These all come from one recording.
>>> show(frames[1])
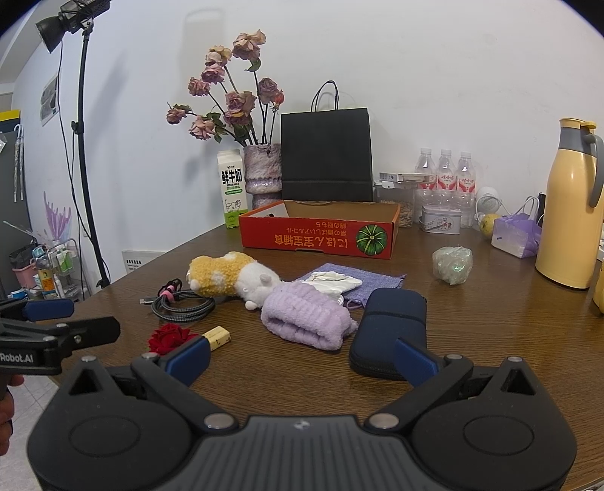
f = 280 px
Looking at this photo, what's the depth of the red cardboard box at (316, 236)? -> 53.2 cm
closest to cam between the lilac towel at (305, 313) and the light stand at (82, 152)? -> the lilac towel
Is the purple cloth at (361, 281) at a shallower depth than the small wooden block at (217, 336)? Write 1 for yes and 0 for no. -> 0
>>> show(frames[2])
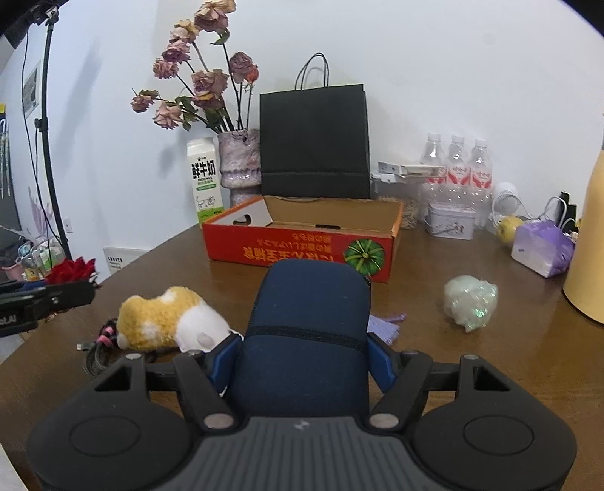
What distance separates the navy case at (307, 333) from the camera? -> 12.6 cm
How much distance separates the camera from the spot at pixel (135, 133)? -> 80.4 cm
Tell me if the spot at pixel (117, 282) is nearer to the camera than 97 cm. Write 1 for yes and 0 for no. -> 1
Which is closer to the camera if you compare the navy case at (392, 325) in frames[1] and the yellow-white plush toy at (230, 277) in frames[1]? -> the navy case
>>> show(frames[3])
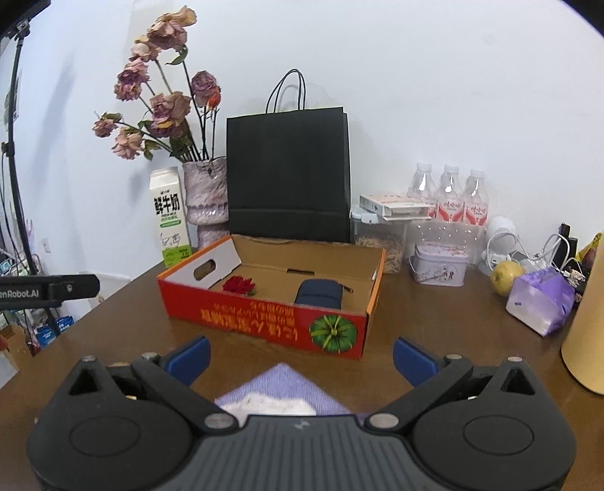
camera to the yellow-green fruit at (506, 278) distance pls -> 41.0 cm
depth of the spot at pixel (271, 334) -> 35.8 cm
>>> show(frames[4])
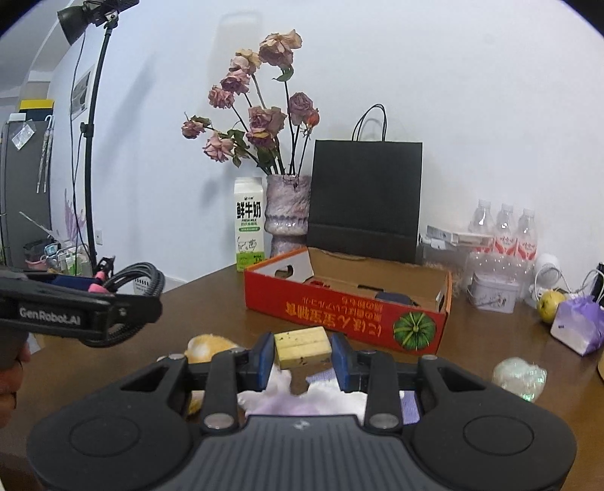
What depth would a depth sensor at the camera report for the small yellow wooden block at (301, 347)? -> 14.0 cm
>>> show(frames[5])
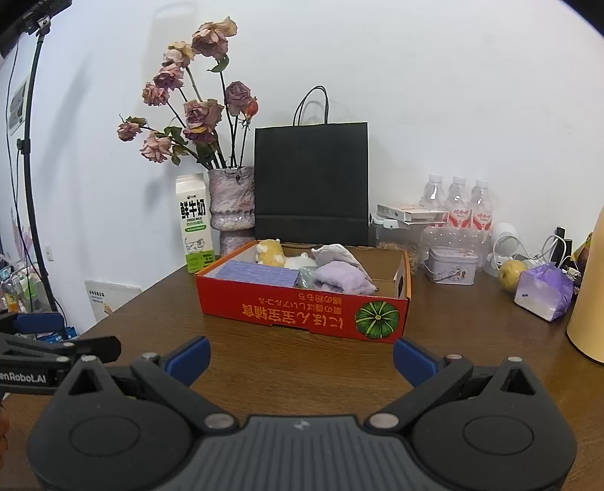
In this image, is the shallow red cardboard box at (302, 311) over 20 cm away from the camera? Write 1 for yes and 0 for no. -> 1
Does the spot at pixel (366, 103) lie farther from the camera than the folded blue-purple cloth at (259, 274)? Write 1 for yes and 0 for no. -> 1
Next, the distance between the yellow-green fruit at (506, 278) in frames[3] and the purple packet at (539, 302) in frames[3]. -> 9.4 cm
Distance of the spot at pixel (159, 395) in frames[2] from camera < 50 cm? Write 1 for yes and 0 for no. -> 1
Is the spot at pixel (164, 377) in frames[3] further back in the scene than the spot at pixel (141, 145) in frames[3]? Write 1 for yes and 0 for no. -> 0
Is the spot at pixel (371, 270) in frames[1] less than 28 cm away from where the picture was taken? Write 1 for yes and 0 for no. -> 0
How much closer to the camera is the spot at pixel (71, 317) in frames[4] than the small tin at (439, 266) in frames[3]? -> 38.9 cm
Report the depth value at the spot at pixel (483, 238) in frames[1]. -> 60.4 cm
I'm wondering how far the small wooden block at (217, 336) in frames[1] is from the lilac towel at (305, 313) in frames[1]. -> 10.0 cm
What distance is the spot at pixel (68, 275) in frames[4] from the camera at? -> 18.3 cm
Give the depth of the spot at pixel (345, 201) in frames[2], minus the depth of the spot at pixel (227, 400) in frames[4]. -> 51.4 cm
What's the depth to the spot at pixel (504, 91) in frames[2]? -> 44.8 cm
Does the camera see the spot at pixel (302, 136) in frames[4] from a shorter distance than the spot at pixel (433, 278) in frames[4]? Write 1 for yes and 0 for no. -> 0
